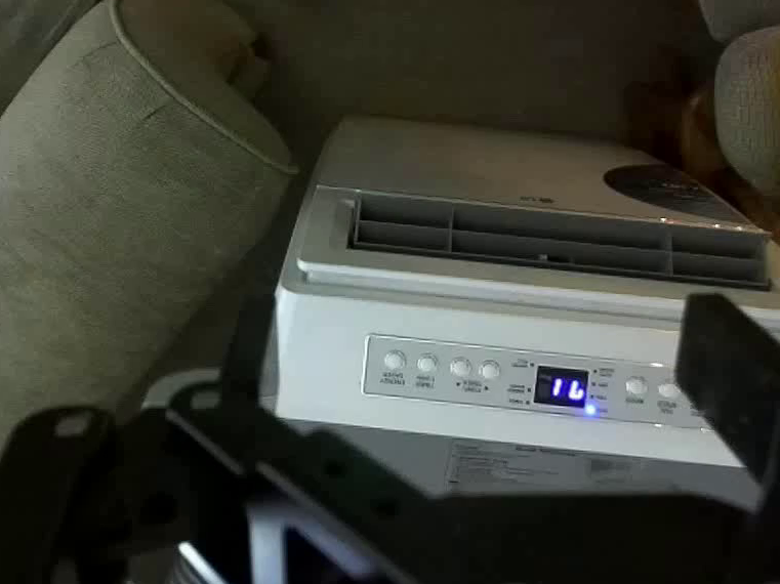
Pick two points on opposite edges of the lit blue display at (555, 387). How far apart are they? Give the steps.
Physical size ≈ 4.1 cm
Edge pixels: (534, 385), (587, 390)
Size in pixels = √((587 - 534)² + (390 - 385)²) = 53 px
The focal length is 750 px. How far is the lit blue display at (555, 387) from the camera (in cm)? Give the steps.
Distance = focal length · physical size / size in pixels = 750 · 4.1 / 53 = 58.0 cm
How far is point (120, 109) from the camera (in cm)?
69.2
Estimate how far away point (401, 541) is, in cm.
7.8
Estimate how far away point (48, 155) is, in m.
0.71
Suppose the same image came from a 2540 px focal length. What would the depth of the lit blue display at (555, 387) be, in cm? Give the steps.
Distance = focal length · physical size / size in pixels = 2540 · 4.1 / 53 = 196.5 cm
